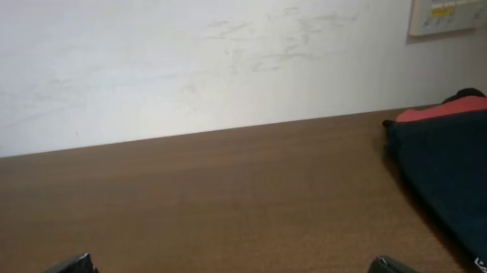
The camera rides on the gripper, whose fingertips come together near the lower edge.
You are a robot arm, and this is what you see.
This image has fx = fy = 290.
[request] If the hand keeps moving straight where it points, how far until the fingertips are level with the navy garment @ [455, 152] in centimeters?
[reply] 28.6
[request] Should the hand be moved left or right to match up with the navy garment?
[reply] right
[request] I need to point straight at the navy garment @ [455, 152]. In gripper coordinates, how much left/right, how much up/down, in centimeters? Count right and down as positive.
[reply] 29.5, 7.7
